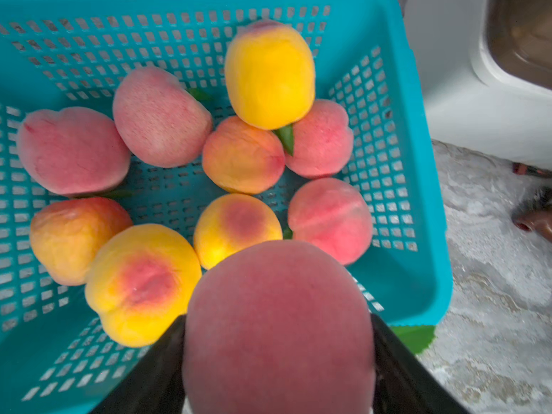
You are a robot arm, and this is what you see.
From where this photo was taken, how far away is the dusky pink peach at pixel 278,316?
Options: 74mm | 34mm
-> 74mm
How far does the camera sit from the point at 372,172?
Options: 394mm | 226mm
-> 226mm
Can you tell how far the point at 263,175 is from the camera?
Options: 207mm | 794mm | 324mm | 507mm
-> 207mm
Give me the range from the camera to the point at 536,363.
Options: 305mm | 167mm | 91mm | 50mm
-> 305mm
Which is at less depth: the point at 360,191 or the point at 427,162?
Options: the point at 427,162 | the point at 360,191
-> the point at 427,162
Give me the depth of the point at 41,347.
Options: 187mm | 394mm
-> 187mm
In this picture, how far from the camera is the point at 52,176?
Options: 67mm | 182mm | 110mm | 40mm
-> 182mm
